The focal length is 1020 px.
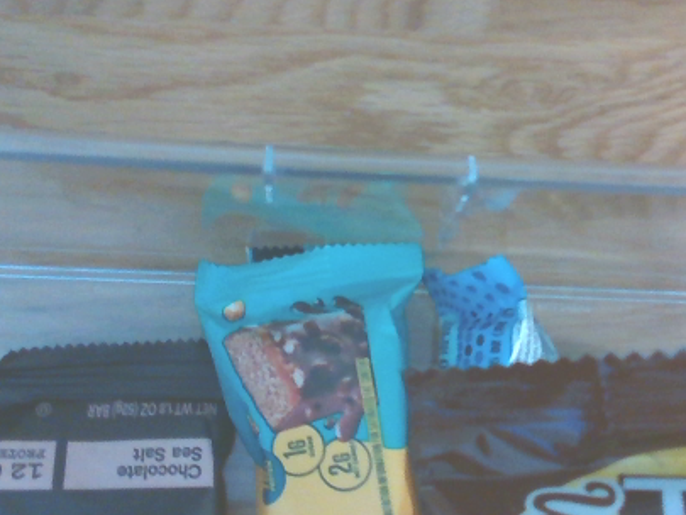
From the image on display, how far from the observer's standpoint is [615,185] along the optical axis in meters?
0.219

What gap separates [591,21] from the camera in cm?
29.8

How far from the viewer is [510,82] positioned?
293 millimetres

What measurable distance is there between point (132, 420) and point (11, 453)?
0.028 m

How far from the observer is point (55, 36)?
0.946ft

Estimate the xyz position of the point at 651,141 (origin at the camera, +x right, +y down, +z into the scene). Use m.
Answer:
(0.089, -0.034, 0.293)

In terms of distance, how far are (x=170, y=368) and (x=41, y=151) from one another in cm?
6.7

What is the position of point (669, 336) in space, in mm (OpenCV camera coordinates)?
(92, 22, 287)

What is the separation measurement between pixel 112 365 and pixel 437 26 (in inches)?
5.15

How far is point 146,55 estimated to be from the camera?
0.288 metres

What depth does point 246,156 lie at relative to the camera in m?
0.211

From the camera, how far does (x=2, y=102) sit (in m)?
0.285

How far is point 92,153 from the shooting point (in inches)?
8.25

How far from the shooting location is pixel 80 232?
28.3 cm

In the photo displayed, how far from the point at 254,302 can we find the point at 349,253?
26mm

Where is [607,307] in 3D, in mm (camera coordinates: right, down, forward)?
(75, 14, 287)

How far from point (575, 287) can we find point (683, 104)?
0.063 meters

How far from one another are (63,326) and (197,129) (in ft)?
0.209
